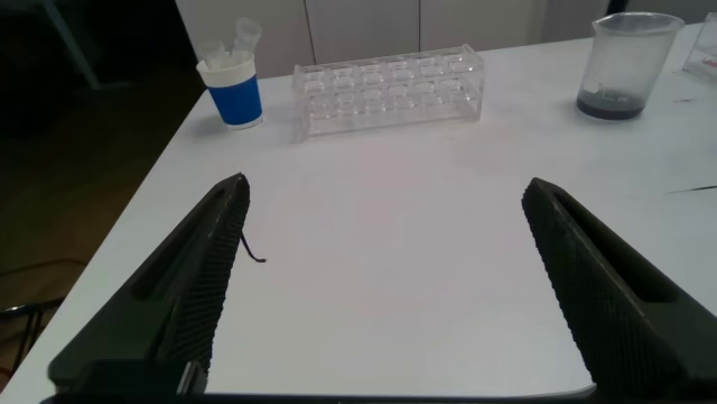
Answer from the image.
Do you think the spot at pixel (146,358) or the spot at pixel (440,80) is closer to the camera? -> the spot at pixel (146,358)
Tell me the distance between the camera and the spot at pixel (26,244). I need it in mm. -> 1600 mm
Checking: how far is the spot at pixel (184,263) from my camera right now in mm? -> 82 mm
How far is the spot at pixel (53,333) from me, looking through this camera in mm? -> 295 mm
